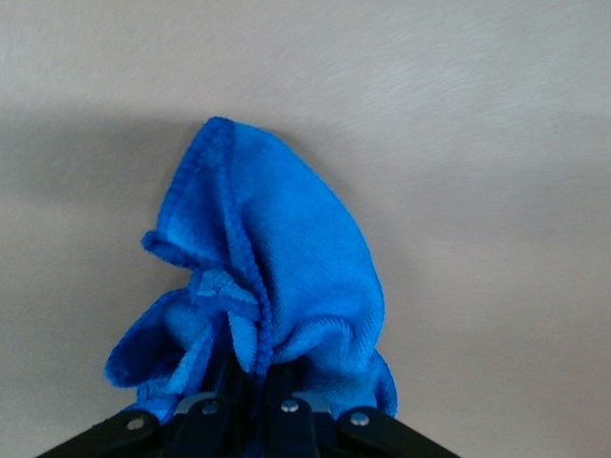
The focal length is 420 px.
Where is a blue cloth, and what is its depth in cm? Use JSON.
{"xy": [276, 253], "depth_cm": 13.1}
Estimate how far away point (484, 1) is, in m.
0.155
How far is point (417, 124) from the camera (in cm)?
16.5
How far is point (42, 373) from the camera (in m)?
0.188
